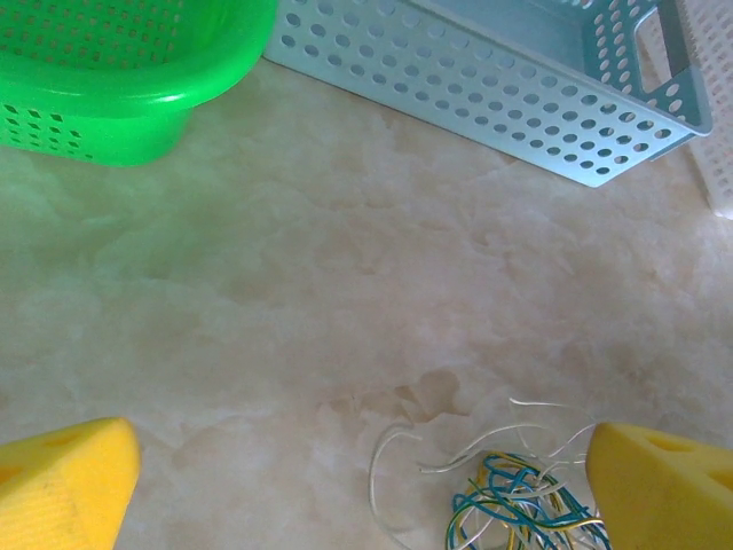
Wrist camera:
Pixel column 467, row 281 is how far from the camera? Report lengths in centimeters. 28.0 cm
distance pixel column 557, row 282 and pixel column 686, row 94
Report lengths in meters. 0.152 m
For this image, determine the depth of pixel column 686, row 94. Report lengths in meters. 0.298 m
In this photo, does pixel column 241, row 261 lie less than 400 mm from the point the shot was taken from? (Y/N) Y
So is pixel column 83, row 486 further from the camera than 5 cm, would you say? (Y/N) Y
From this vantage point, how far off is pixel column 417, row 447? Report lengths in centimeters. 23.2 cm
